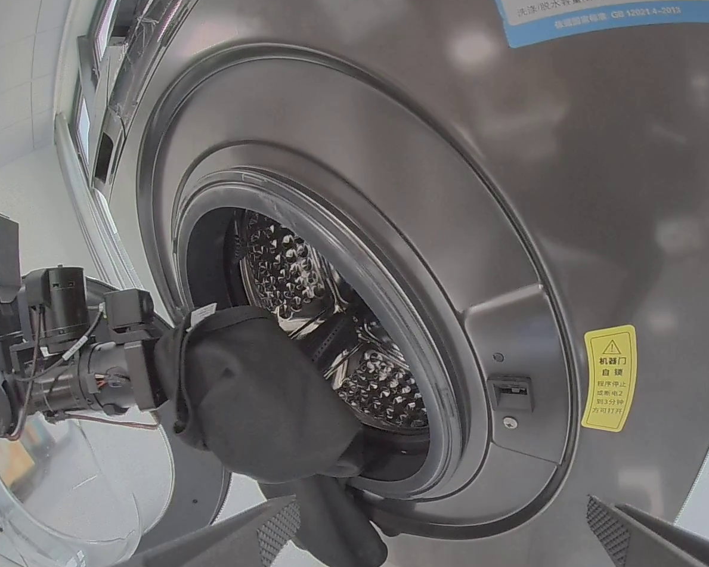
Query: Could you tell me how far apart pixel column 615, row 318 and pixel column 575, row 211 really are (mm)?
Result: approx 40 millimetres
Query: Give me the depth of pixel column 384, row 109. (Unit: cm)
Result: Estimated at 11.3 centimetres.
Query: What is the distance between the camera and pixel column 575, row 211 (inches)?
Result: 3.1 inches, roughly.
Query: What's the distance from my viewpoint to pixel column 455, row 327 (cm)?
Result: The camera is 13.7 centimetres from pixel column 455, row 327.
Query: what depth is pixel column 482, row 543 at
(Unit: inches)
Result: The camera is 7.8 inches from pixel column 482, row 543.
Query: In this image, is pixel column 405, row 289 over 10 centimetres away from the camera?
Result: Yes.
